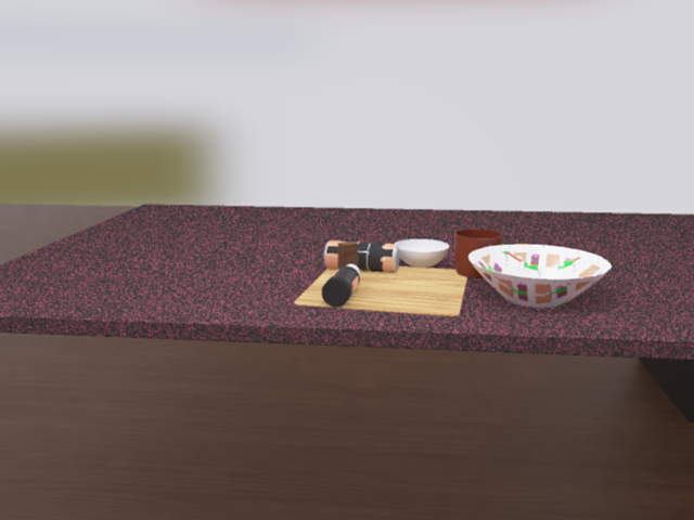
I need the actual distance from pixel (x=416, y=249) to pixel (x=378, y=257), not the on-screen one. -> 0.148m
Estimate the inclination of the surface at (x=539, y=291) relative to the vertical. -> 43°
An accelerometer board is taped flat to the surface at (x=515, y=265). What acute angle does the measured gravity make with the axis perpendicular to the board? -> 46°
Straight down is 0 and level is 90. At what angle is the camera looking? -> 75°
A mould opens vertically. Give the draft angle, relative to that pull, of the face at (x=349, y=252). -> 0°
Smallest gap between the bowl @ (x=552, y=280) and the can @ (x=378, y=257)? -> 0.146m
